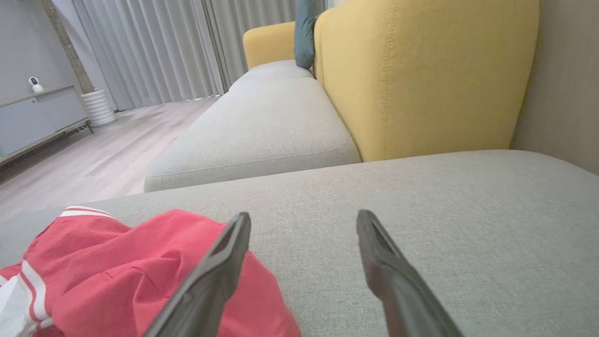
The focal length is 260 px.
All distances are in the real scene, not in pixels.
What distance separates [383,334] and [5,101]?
2.974m

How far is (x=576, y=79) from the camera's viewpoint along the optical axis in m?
0.438

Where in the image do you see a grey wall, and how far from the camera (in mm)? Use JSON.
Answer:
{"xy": [583, 70], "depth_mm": 424}

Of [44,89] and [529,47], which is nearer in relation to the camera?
[529,47]

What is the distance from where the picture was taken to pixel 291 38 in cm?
265.0

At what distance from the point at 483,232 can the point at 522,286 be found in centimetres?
6.8

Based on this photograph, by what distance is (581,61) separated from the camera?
1.400 feet

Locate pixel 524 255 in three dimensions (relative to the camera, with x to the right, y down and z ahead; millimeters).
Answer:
(210, 81, 232)

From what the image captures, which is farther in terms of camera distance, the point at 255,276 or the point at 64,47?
the point at 64,47

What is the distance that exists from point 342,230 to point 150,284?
0.194 m

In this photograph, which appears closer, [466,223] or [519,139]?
[466,223]

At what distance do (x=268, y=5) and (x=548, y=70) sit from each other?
351.8 cm

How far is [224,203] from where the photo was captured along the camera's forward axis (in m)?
0.388

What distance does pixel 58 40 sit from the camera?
2.921 m

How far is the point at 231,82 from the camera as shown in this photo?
373.3 cm

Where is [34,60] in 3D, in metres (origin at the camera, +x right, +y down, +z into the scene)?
(-2.633, -1.084, 2.608)

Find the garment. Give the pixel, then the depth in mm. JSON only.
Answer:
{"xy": [133, 283], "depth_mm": 159}

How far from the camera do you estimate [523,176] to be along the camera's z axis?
1.172 ft

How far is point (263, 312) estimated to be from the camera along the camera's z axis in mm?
175
